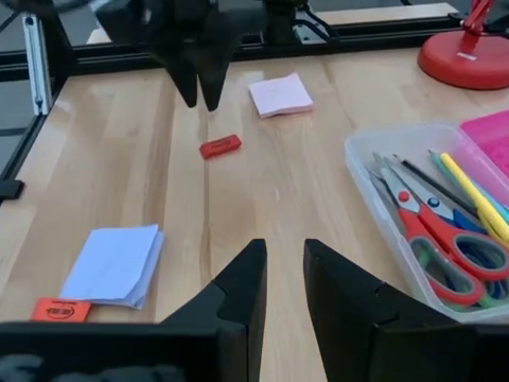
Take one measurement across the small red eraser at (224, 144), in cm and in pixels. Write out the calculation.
True size ≈ 4.9 cm
Edge pixels: (201, 152), (239, 140)
Apparent size = √((239 - 201)² + (152 - 140)²) = 40 px
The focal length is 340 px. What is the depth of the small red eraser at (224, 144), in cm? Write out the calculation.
Distance from the camera = focal length · true size / apparent size = 340 · 4.9 / 40 = 41.7 cm
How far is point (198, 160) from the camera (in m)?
0.409
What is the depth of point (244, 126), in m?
0.451
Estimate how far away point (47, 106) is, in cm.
49.0
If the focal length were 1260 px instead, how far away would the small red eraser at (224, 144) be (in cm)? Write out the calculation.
Distance from the camera = focal length · true size / apparent size = 1260 · 4.9 / 40 = 154.3 cm
